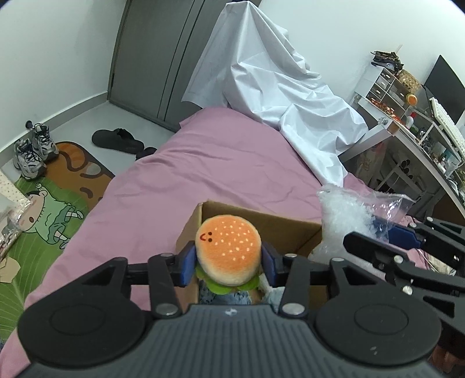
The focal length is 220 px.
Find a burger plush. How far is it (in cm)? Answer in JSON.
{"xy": [228, 243], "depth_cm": 13.0}
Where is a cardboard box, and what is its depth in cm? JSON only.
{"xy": [289, 235], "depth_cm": 25.1}
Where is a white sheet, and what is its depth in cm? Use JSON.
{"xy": [249, 68], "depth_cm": 56.3}
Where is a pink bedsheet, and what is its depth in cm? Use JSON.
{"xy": [223, 156], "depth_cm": 42.4}
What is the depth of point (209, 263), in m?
0.124
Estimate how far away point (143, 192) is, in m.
0.296
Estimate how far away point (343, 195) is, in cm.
15.6
